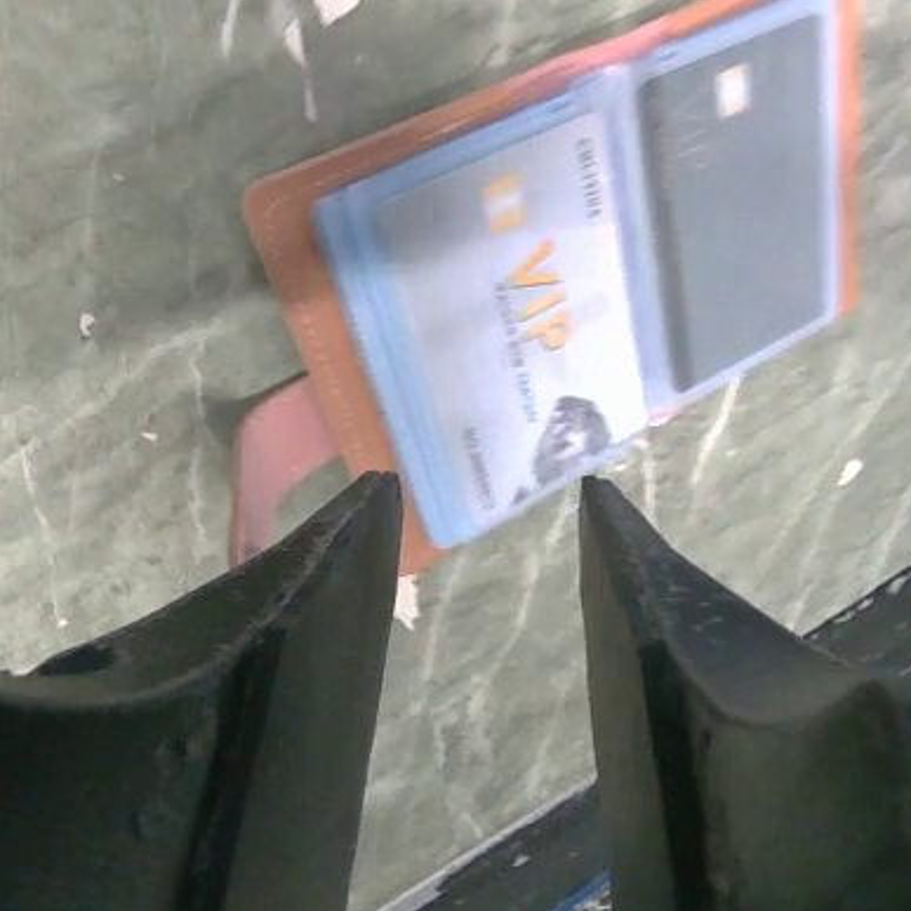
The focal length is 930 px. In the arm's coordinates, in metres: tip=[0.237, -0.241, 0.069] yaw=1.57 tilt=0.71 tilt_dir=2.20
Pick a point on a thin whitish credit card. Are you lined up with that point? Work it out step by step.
Thin whitish credit card: pixel (504, 253)
Spot straight below the gripper: (378, 368)
Offset right in the image ≈ 0.030 m
Offset up in the image ≈ 0.020 m
Image right, in the arm's axes = (cos(yaw), sin(yaw)) = (cos(1.57), sin(1.57)) = (0.001, 1.000)
Image up, in the arm's axes = (-sin(yaw), cos(yaw)) = (-1.000, 0.001)
Move = offset right × image right + offset up × image up = 0.030 × (0.001, 1.000) + 0.020 × (-1.000, 0.001) = (-0.020, 0.030) m
New position = tip + move = (0.237, -0.241) + (-0.020, 0.030) = (0.217, -0.211) m
Distance to move = √((-0.020)² + 0.030²) = 0.036 m
Lined up (within 0.02 m)? 0.036 ≥ 0.02, so no
